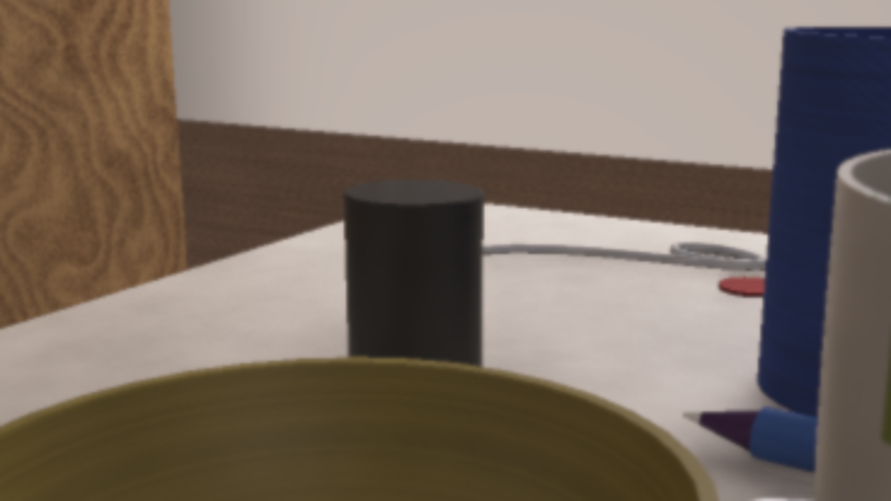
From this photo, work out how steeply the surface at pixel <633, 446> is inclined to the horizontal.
approx. 68°
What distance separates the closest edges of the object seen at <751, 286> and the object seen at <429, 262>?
approx. 5.2 in
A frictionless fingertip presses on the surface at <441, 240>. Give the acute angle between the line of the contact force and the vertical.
approx. 90°
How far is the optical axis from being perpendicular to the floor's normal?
approx. 13°
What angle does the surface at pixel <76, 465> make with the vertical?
approx. 30°
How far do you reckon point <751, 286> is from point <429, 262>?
approx. 6.8 in
